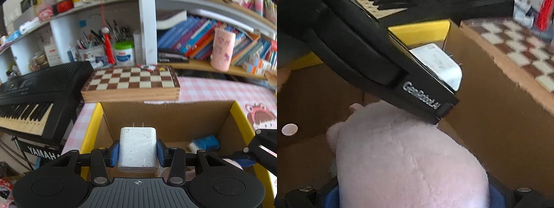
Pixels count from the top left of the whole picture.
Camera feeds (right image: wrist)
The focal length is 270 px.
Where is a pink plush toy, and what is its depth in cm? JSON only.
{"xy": [413, 183], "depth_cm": 10.0}
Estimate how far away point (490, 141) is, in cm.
26.4
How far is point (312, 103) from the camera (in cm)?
25.0
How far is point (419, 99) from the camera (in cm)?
11.3
